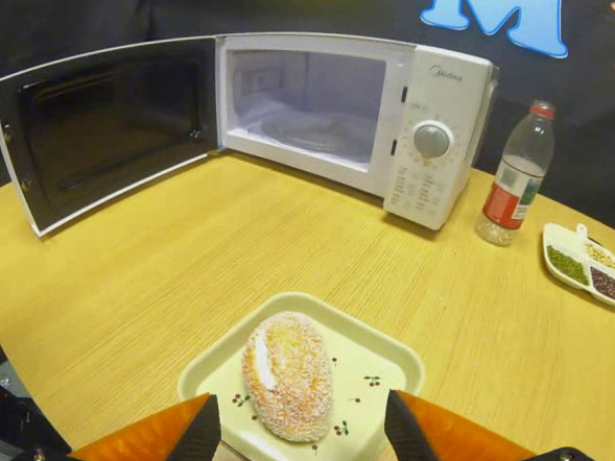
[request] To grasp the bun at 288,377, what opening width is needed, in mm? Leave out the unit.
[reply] 57
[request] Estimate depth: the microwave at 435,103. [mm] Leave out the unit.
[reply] 286
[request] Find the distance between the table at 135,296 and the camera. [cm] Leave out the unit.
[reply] 29
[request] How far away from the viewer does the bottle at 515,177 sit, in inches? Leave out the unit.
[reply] 13
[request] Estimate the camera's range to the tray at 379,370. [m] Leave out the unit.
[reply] 0.25
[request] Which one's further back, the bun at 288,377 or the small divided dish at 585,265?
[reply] small divided dish
